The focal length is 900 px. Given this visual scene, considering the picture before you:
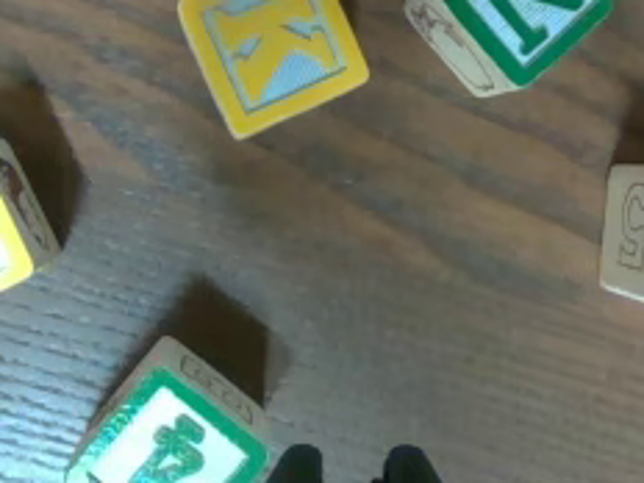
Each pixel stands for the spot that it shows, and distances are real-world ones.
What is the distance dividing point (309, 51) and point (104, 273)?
0.234 ft

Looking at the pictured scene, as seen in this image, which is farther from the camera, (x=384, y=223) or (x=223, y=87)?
(x=384, y=223)

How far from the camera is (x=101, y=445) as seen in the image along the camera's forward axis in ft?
0.59

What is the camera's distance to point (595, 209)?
21.9cm

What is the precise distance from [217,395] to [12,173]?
2.50 inches

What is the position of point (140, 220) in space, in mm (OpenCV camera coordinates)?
(-41, -5, 207)

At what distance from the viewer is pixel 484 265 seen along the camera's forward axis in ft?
0.71

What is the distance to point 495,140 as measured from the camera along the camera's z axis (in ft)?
0.70

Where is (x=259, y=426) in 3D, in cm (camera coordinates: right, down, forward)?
(-1.3, 3.9, 19.7)

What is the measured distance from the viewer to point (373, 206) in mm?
213

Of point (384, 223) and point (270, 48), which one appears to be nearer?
point (270, 48)

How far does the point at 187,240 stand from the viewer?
0.21m

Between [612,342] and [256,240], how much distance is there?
9.1 cm

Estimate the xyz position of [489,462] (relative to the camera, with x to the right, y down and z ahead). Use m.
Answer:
(0.041, 0.053, 0.221)

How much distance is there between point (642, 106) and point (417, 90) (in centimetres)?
5.7

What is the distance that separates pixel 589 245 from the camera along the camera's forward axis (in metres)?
0.22

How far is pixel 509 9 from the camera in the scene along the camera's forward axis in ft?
0.59

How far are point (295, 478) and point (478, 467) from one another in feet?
0.48

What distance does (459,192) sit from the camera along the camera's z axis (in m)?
0.21

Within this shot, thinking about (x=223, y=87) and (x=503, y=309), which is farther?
(x=503, y=309)

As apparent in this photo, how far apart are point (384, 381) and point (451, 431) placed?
21 millimetres
